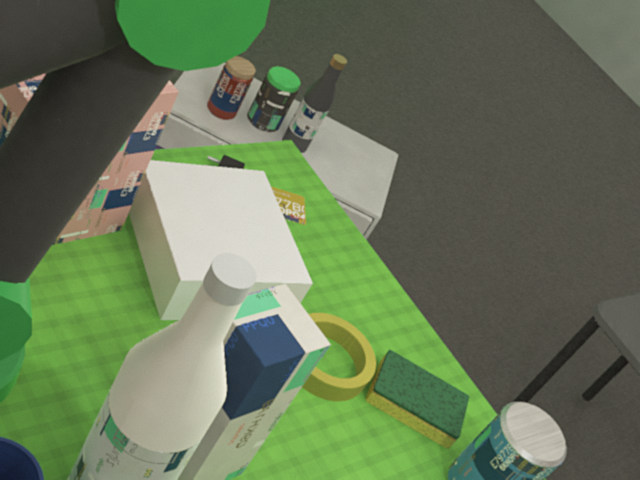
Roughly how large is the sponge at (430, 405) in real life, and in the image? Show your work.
Actual size ≈ 10.7 cm
Edges: (375, 373), (462, 424)
Size in pixels = √((462 - 375)² + (424 - 373)²) = 101 px
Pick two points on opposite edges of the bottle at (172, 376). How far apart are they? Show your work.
Actual size ≈ 7.5 cm
Edges: (127, 354), (223, 402)
Size in pixels = √((223 - 127)² + (402 - 354)²) = 107 px
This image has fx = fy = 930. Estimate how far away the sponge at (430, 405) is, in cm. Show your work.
Depth = focal length · actual size / size in pixels = 930 · 10.7 / 101 = 98.5 cm
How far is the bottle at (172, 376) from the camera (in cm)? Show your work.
Depth = focal length · actual size / size in pixels = 930 · 7.5 / 107 = 65.2 cm
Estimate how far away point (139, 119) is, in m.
0.636
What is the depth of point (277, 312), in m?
0.735
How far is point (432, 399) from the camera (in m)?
0.996
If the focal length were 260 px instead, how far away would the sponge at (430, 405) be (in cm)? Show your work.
Depth = focal length · actual size / size in pixels = 260 · 10.7 / 101 = 27.5 cm
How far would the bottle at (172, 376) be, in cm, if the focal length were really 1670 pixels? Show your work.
Depth = focal length · actual size / size in pixels = 1670 · 7.5 / 107 = 117.1 cm
